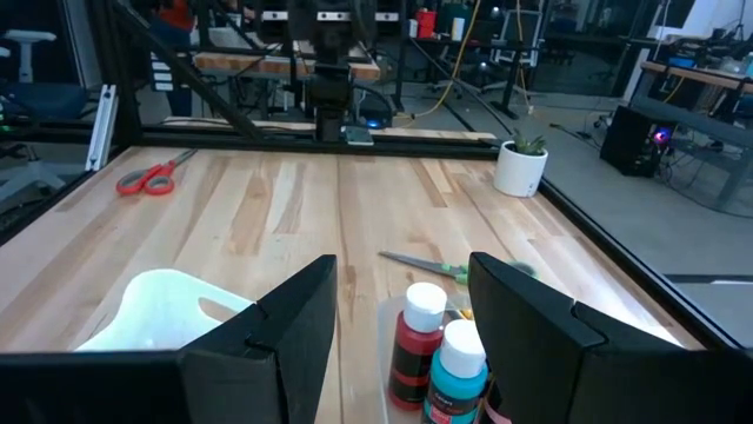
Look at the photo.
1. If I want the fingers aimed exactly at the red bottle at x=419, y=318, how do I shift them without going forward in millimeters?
right: 17 mm, down: 94 mm
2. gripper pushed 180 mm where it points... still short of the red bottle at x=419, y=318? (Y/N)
N
